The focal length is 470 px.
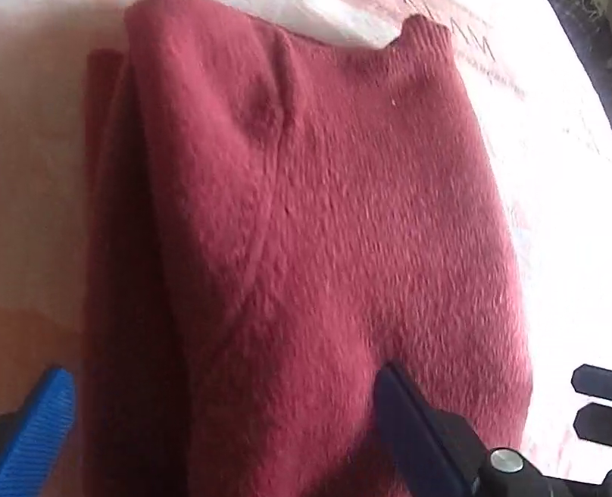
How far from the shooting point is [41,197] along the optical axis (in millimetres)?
174

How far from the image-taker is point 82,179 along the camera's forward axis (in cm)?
18.7

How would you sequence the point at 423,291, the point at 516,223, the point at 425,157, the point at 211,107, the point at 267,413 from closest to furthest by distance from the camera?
1. the point at 267,413
2. the point at 211,107
3. the point at 423,291
4. the point at 425,157
5. the point at 516,223

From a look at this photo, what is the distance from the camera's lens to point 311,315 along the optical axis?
15.2 centimetres

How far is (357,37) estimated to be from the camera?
0.334 metres

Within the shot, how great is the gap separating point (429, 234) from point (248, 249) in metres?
0.097

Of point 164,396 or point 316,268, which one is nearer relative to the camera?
point 164,396

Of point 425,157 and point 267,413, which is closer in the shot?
point 267,413

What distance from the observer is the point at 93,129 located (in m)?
0.188

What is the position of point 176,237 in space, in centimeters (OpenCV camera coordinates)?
(-4.0, -0.3, 14.0)

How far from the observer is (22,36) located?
0.627ft

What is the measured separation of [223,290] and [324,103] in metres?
0.104

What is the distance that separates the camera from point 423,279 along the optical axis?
19.7 cm

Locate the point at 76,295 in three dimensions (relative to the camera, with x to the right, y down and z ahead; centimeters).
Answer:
(-9.1, 1.9, 17.1)

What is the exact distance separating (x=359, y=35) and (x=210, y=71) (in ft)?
0.689

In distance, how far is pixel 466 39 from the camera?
44.9 centimetres

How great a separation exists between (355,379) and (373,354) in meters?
0.016

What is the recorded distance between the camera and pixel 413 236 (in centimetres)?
20.1

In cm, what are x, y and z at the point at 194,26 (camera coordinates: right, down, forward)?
(-4.2, -9.0, 16.9)

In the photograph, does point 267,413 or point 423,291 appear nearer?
point 267,413

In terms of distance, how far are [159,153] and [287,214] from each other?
0.049m

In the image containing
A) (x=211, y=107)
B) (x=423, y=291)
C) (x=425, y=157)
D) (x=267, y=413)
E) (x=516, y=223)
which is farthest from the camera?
(x=516, y=223)

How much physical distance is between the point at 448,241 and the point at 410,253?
2.8 cm
